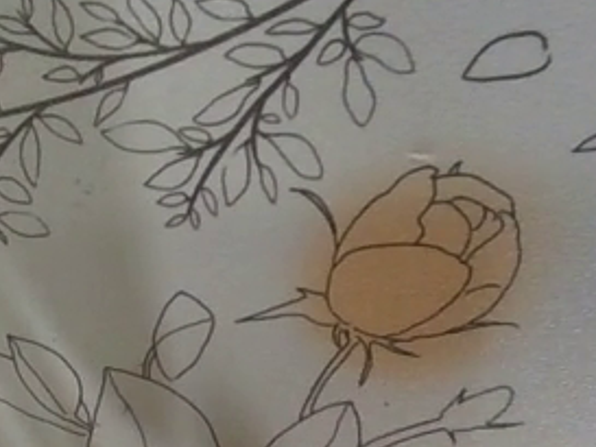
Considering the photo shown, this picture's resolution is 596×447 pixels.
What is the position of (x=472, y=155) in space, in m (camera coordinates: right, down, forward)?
(0.015, -0.006, 0.078)

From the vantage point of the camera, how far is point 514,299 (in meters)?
0.08

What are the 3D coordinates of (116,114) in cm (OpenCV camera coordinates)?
(-1.7, -1.0, 7.9)

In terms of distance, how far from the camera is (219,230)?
0.269 feet

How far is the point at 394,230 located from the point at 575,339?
20 mm

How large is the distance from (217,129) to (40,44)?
0.058 feet

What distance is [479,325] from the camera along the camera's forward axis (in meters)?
0.08

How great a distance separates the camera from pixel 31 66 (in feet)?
0.26

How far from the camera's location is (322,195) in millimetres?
80

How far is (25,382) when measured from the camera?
0.294ft

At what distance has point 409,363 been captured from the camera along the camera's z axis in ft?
0.28

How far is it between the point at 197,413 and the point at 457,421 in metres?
0.03

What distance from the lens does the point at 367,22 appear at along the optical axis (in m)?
0.07

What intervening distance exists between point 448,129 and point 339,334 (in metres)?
0.02

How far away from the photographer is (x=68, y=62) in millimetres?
77

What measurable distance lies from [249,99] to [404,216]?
0.02 meters

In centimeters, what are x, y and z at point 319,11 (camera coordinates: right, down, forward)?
(0.2, -1.8, 7.5)

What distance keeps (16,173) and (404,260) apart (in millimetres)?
38
